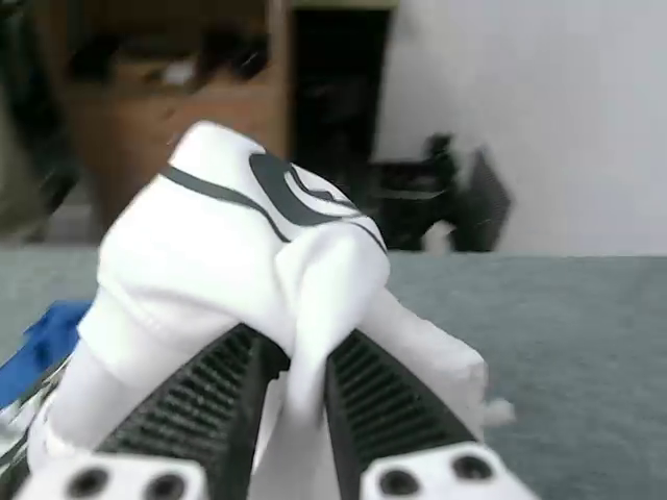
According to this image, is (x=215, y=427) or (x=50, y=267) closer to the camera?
(x=215, y=427)

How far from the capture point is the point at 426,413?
9.1 cm

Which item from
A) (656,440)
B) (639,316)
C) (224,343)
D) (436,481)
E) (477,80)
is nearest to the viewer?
(436,481)

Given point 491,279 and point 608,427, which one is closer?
point 608,427

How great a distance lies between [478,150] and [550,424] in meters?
0.88

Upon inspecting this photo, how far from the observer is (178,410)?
8.9 cm

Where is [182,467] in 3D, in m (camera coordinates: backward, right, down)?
(-0.073, -0.022, 0.034)

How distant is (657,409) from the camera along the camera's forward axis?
1.287 ft

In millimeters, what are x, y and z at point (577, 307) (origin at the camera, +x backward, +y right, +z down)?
(-470, 247, 63)

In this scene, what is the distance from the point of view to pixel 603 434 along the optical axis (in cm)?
37.8

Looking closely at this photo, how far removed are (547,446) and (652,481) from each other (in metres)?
0.08

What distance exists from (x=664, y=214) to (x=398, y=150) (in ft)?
2.66

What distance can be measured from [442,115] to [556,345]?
3.066ft

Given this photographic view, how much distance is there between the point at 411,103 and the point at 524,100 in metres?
0.39

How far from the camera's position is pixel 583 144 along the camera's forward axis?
76.3 cm

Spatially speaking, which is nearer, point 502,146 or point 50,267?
point 50,267

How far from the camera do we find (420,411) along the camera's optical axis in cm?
9.1

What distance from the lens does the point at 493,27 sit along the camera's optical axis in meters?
1.02

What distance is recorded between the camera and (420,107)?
4.176ft

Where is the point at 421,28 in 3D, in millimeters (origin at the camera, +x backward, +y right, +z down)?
(-1155, 228, -524)

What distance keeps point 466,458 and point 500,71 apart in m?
1.07

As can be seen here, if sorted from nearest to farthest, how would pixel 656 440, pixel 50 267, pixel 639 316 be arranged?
1. pixel 656 440
2. pixel 639 316
3. pixel 50 267

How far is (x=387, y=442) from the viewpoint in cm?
8.5
